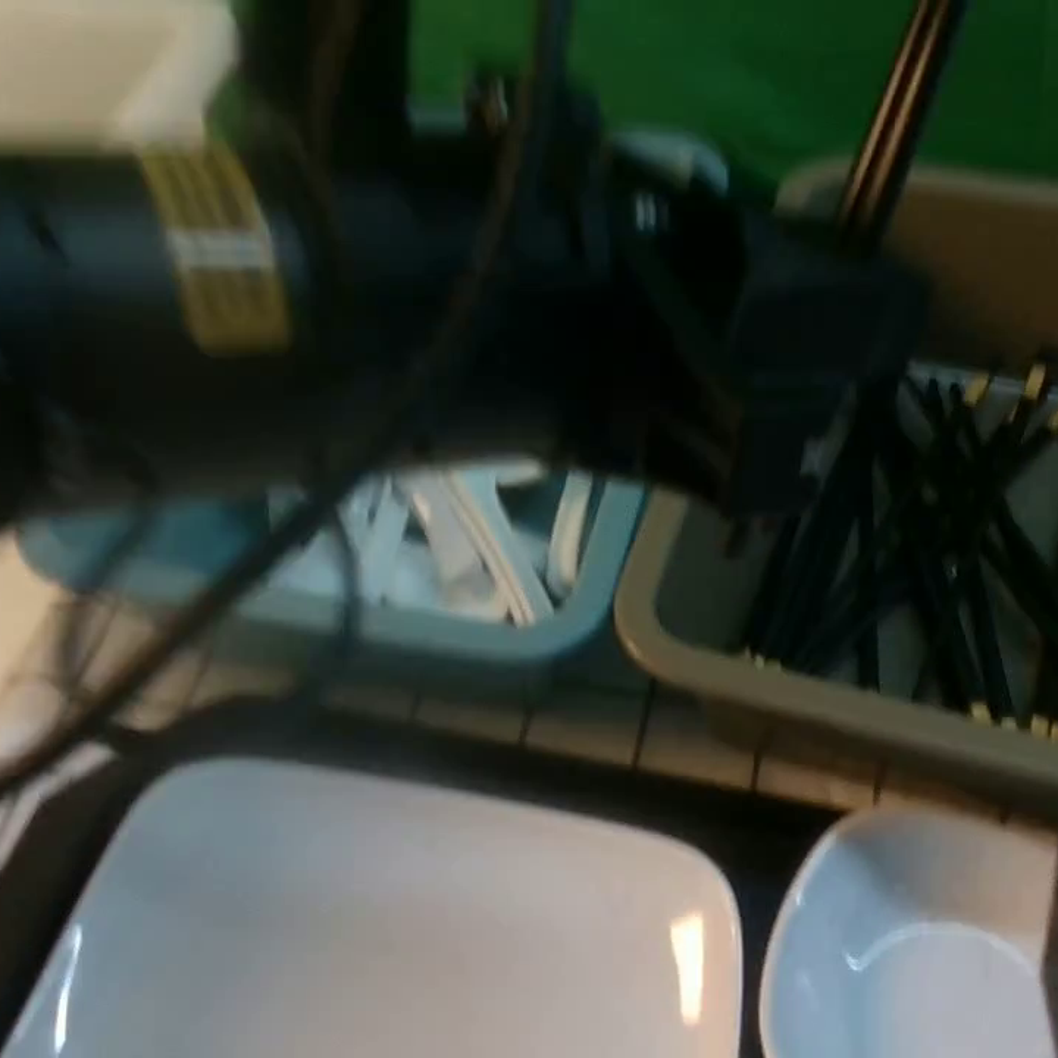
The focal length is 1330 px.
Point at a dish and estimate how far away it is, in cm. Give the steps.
Location: (332, 913)
Edges: (77, 908), (735, 908)
Size in pixels = 735 − 77 = 658 px
Actual size ≈ 23.4 cm
Distance = focal length × actual size ÷ size in pixels = 1330 × 23.4 ÷ 658 = 47.3 cm
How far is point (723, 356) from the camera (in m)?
0.24
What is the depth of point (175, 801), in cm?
50.1
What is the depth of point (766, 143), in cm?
62.6
